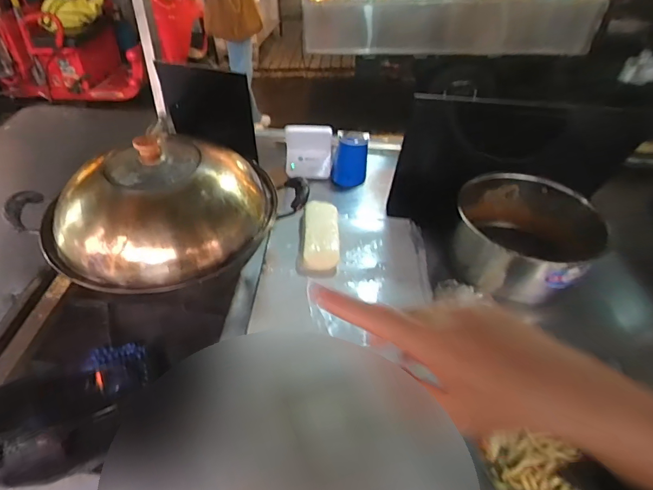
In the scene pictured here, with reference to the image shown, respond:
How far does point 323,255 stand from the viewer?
795mm

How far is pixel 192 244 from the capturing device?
2.118 feet

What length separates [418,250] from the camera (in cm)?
86.4

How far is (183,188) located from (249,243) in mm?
132

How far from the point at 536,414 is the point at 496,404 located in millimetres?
20

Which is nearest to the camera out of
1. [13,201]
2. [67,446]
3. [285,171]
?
[67,446]

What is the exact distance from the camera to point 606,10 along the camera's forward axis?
6.511 ft

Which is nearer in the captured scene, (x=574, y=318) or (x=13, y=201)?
(x=13, y=201)

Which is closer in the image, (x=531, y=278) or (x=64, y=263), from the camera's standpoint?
(x=64, y=263)

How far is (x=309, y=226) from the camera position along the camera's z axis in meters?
0.85

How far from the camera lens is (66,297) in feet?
2.41

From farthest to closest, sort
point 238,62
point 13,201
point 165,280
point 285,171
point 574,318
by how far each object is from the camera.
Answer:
point 238,62 → point 285,171 → point 574,318 → point 13,201 → point 165,280

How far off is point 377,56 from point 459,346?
253.6cm

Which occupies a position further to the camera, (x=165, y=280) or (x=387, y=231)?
(x=387, y=231)

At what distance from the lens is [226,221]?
641mm

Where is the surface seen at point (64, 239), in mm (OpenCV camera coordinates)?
(-414, -8, 614)

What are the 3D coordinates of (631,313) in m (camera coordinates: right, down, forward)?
(0.652, 0.146, 0.957)

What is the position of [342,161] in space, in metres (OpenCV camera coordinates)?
(0.036, -0.201, 0.995)

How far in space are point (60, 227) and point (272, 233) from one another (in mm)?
398

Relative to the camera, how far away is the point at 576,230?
0.79 meters

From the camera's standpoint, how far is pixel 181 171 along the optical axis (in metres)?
0.63

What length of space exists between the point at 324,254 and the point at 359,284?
0.289 feet

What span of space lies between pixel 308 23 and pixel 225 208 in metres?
2.35
